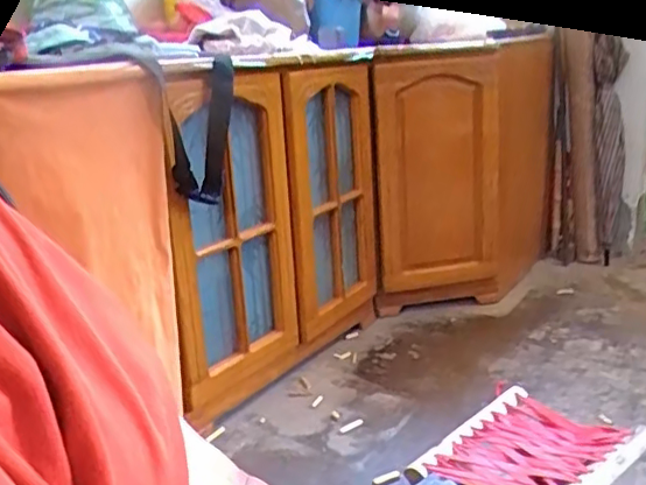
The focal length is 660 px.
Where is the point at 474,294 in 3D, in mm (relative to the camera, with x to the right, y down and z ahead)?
(404, 139, 1759)

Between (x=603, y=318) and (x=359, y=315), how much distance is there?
623 millimetres

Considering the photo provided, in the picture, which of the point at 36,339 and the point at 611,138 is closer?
the point at 36,339

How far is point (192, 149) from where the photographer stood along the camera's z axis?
3.656 ft

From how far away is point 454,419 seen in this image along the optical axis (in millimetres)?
1251

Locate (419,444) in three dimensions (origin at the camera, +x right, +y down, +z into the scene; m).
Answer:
(0.170, 0.359, 1.165)

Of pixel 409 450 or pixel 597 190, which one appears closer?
pixel 409 450

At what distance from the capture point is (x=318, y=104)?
4.438ft

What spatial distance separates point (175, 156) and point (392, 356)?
0.72 m

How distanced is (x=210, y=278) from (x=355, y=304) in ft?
1.51

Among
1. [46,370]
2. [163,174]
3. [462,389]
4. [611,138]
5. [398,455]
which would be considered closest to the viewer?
[46,370]

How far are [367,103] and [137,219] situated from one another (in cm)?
59.4

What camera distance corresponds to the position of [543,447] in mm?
902

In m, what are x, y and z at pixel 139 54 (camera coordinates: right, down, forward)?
(-0.276, -0.283, 0.989)

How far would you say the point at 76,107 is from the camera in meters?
0.96

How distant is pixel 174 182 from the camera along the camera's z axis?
1.05 meters

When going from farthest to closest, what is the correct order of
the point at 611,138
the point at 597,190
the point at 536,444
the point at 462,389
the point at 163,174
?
the point at 611,138 → the point at 597,190 → the point at 462,389 → the point at 163,174 → the point at 536,444

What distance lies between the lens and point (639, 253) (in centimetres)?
214.7

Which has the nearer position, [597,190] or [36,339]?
[36,339]

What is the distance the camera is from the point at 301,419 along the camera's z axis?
1307 millimetres

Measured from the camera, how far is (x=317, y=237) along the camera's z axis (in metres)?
1.40

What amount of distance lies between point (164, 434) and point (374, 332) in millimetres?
1391

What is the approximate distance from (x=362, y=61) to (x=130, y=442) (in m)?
1.28
